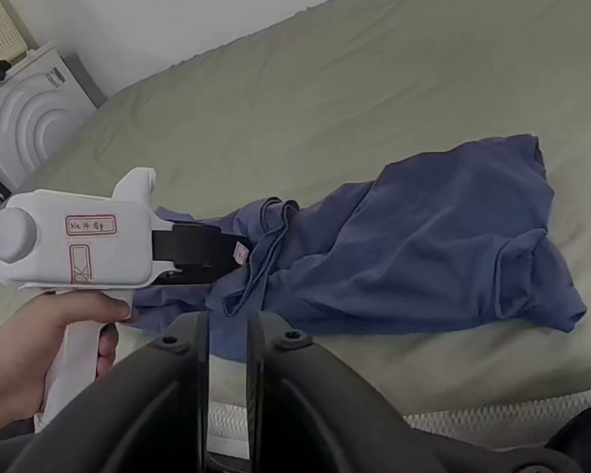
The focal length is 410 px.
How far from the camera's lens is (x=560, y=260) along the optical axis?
0.25 meters

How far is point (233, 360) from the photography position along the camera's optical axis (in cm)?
35.3

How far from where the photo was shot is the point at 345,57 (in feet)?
2.27

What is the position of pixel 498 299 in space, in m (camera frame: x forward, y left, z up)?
(0.259, -0.135, -0.047)

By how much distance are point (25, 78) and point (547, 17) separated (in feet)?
5.32

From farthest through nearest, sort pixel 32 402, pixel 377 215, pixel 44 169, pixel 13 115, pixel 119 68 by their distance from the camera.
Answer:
1. pixel 119 68
2. pixel 13 115
3. pixel 44 169
4. pixel 377 215
5. pixel 32 402

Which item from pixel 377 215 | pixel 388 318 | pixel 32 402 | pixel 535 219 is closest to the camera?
pixel 32 402

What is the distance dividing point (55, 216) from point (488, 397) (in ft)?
1.04

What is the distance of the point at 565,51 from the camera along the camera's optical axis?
41.3 centimetres

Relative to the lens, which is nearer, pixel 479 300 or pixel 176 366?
pixel 176 366

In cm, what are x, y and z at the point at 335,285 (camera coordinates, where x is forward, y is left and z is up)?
(33.3, -3.3, -4.0)

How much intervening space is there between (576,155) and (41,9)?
195.8 centimetres

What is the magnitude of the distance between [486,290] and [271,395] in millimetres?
219

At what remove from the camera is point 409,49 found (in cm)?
60.2

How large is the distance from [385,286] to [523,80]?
0.32m

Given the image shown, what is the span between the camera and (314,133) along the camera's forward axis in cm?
55.0

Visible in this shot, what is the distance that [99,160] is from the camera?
2.973 feet

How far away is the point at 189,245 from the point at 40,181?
3.210 feet

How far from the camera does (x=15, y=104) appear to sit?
120.1 centimetres

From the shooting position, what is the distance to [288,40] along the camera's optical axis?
36.88 inches

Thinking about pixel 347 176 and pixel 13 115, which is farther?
pixel 13 115

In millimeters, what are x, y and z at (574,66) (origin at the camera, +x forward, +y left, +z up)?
(390, -337, 173)

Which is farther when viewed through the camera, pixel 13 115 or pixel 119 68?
pixel 119 68
